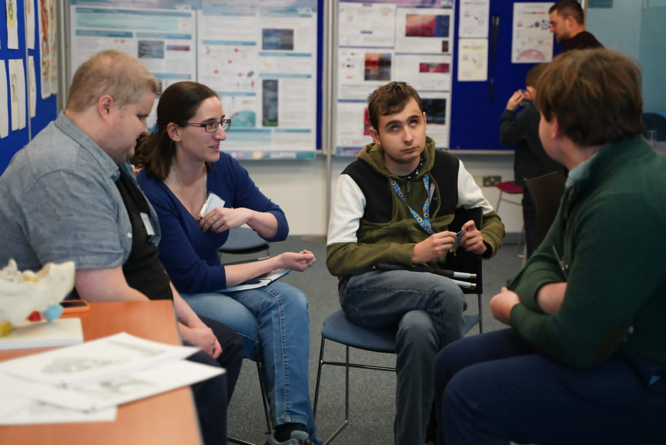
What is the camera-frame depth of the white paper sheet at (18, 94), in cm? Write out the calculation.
Edge pixels: (16, 59), (19, 129)
Real span across the view ~ 27.0 cm
Span in the image = sqrt((19 - 16)**2 + (129 - 59)**2) = 70 px
Focal length ~ 730 px
Depth = focal length * real span / span in the image = 730 * 27.0 / 70 = 281.6 cm
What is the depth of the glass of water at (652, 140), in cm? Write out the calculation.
Edge pixels: (653, 129), (654, 148)
Real span across the view ~ 11.3 cm
Span in the image = sqrt((654 - 653)**2 + (148 - 129)**2) = 19 px
Depth = focal length * real span / span in the image = 730 * 11.3 / 19 = 434.2 cm
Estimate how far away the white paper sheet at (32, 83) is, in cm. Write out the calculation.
Edge pixels: (30, 55), (33, 117)
Real span across the view ~ 28.0 cm
Span in the image = sqrt((33 - 30)**2 + (117 - 55)**2) = 62 px
Depth = focal length * real span / span in the image = 730 * 28.0 / 62 = 329.7 cm
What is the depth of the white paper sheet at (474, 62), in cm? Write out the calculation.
Edge pixels: (472, 38), (472, 81)
Real span across the view ~ 32.3 cm
Span in the image = 81 - 38 = 43 px
Depth = focal length * real span / span in the image = 730 * 32.3 / 43 = 548.3 cm
